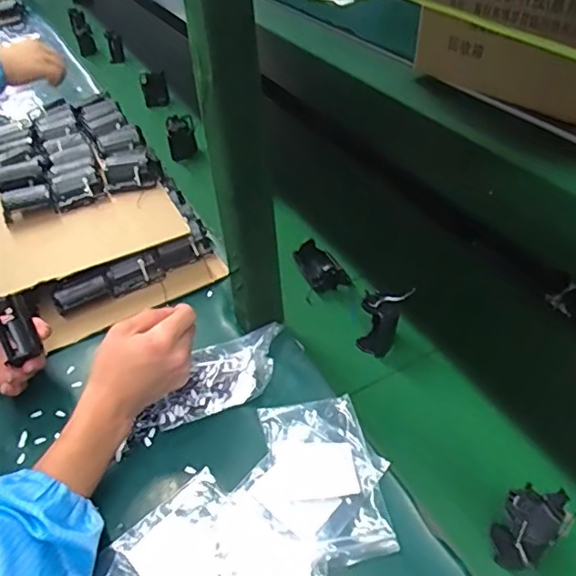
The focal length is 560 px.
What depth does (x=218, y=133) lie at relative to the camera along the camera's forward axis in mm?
469

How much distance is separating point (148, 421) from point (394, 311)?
277 mm

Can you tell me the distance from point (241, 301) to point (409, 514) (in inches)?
10.38

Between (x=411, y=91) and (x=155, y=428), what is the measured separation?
972mm

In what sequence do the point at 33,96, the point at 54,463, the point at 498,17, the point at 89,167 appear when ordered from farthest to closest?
the point at 33,96
the point at 498,17
the point at 89,167
the point at 54,463

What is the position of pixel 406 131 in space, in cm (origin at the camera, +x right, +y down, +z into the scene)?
(24.4, -32.3, 115.7)

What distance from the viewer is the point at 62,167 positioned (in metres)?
0.797

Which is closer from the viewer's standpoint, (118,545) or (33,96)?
(118,545)

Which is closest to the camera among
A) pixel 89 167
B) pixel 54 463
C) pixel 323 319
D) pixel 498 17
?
pixel 54 463

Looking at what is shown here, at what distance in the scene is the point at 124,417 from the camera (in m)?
0.514

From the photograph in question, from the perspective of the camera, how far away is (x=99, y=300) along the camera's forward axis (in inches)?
27.51

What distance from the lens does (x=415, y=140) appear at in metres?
1.114

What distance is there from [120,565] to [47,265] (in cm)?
41.3

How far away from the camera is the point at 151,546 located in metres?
0.475

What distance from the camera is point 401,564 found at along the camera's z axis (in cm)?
44.9

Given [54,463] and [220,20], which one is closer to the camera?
[220,20]

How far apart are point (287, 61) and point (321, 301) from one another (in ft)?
2.172

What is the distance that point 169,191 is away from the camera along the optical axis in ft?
2.634

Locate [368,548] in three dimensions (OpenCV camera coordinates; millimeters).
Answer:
(64, 207, 450)

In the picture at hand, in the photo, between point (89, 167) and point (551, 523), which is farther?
point (89, 167)

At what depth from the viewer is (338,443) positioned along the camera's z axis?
525 millimetres

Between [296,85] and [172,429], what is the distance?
0.850 m

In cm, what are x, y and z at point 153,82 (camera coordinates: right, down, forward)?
(-27.0, -41.3, 111.6)
